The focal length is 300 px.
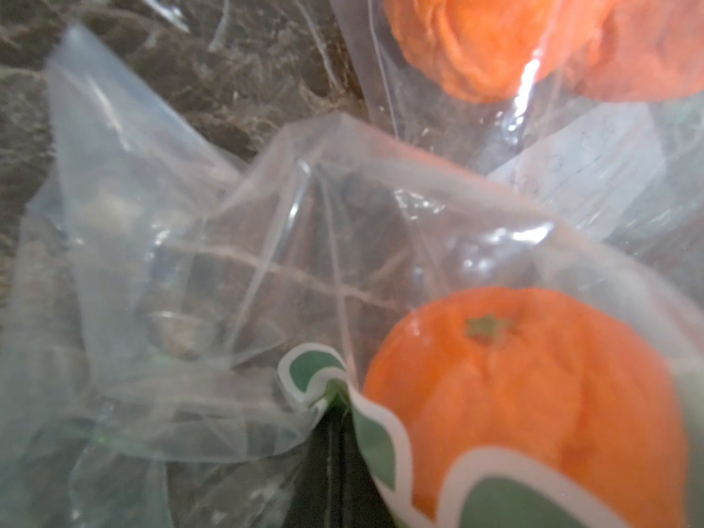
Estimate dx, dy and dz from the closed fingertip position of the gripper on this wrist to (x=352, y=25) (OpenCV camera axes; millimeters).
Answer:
(6, -132, 12)

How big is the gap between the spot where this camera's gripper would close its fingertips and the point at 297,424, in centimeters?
1.3

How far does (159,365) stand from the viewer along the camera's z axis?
8.0 cm

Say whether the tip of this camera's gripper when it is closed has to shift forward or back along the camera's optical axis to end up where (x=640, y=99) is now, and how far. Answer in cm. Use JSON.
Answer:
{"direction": "forward", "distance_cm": 2.0}

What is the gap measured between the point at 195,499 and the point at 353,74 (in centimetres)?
13.8

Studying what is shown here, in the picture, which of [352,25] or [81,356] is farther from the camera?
[352,25]

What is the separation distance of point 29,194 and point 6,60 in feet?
0.104

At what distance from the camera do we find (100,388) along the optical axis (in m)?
0.074

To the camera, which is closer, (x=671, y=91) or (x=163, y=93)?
(x=163, y=93)

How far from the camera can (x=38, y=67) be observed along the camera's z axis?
0.232 ft

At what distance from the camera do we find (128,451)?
7.6 centimetres

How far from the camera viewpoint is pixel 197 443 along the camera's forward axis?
0.273ft

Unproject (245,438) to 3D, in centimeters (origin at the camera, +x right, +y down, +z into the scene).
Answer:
(-3.2, 4.9, 8.8)

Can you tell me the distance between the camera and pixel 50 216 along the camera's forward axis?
71 mm

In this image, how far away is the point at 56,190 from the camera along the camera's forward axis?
7.2 centimetres

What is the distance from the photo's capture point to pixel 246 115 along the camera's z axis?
92 mm

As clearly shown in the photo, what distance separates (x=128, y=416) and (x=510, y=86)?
14.2 cm

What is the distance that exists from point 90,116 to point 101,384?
0.221ft

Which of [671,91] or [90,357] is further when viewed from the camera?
[671,91]

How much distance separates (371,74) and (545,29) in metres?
0.053

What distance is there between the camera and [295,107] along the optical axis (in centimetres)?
9.8

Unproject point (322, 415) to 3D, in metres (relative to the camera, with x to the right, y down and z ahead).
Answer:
(-0.009, 0.041, 0.086)

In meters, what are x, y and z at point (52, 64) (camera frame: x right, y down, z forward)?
(-0.078, -0.049, 0.072)

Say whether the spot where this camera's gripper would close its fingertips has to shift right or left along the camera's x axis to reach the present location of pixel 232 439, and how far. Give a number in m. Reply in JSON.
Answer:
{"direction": "left", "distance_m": 0.030}

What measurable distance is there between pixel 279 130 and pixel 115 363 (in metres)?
0.080
